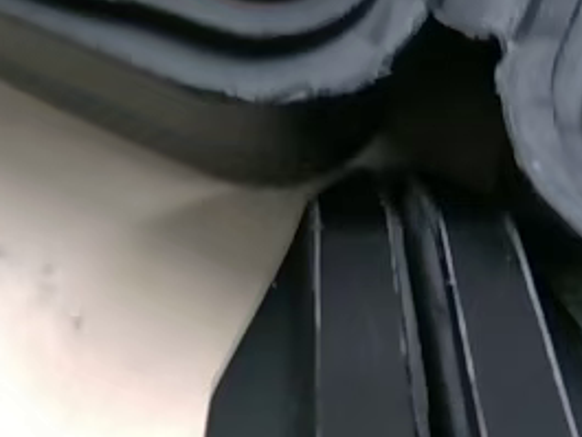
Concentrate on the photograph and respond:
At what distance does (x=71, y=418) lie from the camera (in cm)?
9.4

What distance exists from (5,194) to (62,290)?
1.4 cm

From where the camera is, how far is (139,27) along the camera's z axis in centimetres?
7.6

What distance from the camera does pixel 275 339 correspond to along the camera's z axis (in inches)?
2.61

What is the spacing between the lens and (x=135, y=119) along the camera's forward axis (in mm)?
93

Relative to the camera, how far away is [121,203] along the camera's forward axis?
0.333 ft

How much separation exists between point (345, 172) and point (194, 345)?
0.083 feet

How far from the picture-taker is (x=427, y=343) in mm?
65

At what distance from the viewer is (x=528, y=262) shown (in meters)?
0.07

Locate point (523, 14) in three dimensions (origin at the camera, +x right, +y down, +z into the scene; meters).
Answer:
(0.020, -0.018, 0.074)

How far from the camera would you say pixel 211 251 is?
98 millimetres

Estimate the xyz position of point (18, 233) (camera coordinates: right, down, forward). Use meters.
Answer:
(-0.031, 0.002, 0.102)

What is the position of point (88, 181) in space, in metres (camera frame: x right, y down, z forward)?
(-0.024, -0.004, 0.103)

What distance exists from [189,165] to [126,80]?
22 mm

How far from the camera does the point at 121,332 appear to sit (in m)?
0.10
